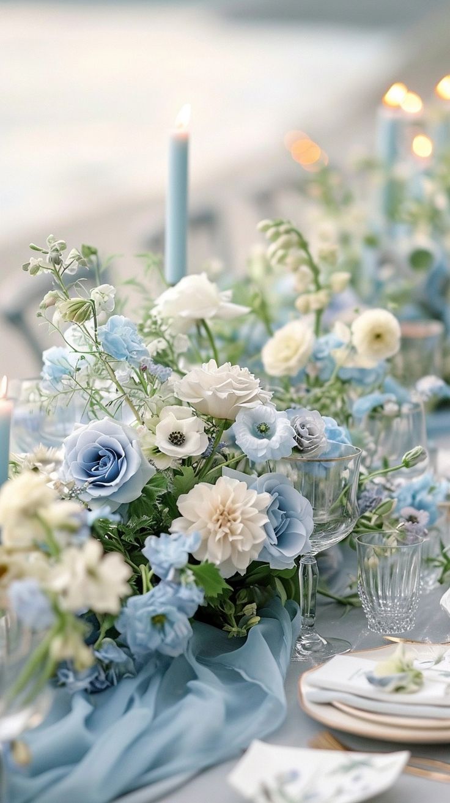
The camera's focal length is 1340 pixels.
[request] How wide is the lit candle at (177,199) where the fingers would close on it? Use millimetres. Reply in plain English.
[reply] My estimate is 18 mm.
[request] Which sits closer to the camera, the lit candle at (177,199) or the crystal wine glass at (326,531), in this frame? Reply in plain English.
[reply] The closer one is the crystal wine glass.
[request] Sanity check: how long is the crystal wine glass at (326,531) really? Use millimetres. Reply in plain English.
[reply] close to 169 mm
